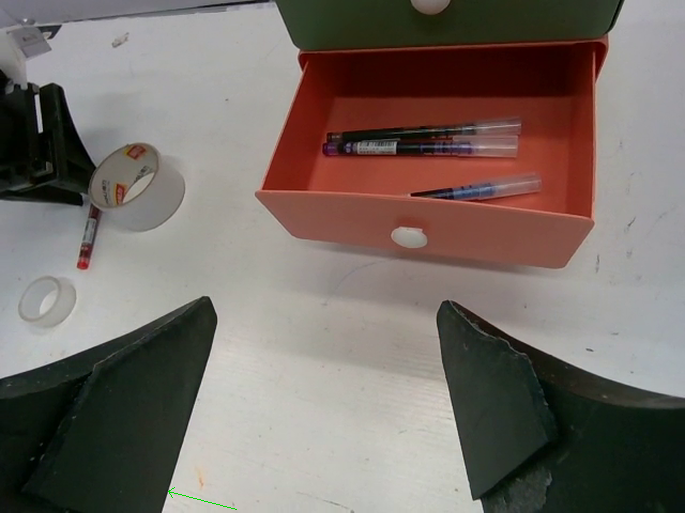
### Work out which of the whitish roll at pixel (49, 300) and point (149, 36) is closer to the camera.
The whitish roll at pixel (49, 300).

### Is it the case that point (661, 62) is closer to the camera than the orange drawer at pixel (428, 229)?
No.

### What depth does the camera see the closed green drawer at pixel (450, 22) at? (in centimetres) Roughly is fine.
Approximately 23 cm.

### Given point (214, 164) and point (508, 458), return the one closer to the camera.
Point (508, 458).

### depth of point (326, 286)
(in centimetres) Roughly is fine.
Approximately 37 cm.

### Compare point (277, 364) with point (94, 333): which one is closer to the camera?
Point (277, 364).

